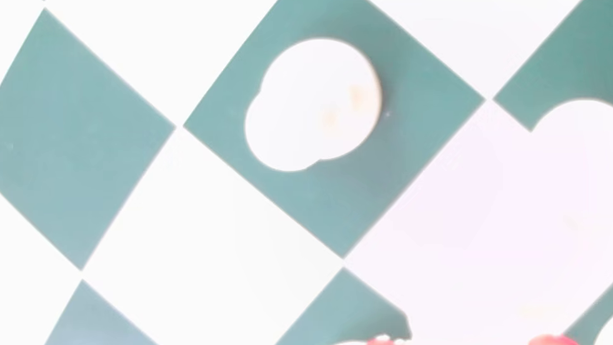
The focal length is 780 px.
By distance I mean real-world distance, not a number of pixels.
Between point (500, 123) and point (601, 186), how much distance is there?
2.8cm

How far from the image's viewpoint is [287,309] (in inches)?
5.41

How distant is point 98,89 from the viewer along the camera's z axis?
135 millimetres

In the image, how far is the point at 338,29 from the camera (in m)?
0.12

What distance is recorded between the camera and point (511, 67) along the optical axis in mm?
120

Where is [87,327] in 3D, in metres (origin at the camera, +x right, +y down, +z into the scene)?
(-0.046, 0.031, 0.147)

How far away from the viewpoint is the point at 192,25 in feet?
0.42

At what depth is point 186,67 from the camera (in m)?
0.13

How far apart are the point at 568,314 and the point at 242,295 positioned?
2.30 inches

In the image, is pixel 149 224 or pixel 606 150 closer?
pixel 606 150

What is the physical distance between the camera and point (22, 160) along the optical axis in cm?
14.2

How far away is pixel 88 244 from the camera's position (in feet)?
0.47

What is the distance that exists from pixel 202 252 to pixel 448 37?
0.189ft

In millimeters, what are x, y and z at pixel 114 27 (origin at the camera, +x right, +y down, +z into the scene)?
(-36, -26, 132)

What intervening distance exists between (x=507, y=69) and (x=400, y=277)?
0.04 meters

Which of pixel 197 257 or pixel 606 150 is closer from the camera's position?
pixel 606 150

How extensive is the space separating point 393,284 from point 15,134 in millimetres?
80

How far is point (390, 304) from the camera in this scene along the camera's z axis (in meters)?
0.13

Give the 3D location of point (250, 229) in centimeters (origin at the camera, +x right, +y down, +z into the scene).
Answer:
(-1.0, 1.0, 13.5)

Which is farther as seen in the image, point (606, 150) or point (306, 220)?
point (306, 220)

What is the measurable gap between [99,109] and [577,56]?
0.09 m
